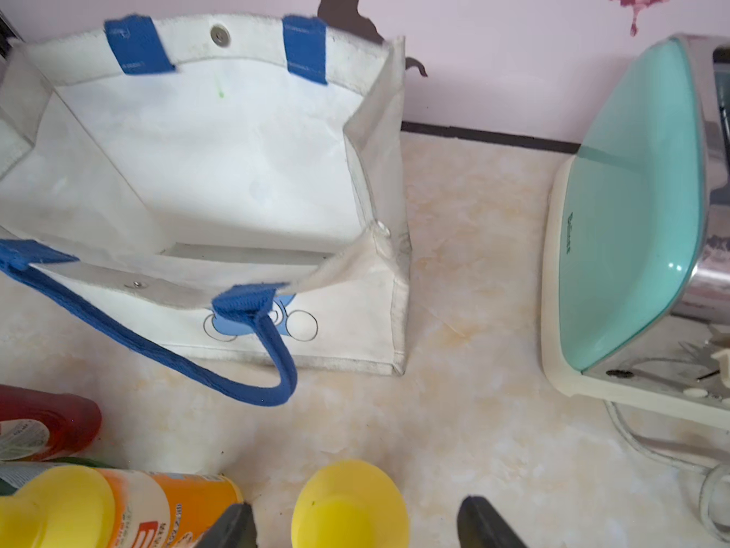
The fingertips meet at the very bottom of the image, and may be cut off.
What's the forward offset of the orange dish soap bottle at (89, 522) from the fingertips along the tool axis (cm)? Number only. 5.1
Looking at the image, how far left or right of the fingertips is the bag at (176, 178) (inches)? left by 7.8
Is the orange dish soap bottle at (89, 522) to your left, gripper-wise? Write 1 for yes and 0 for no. 1
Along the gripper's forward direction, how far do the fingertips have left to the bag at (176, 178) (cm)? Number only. 34.7
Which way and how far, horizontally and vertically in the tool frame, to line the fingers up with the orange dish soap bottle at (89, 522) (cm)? left by 12.9 / down by 7.3
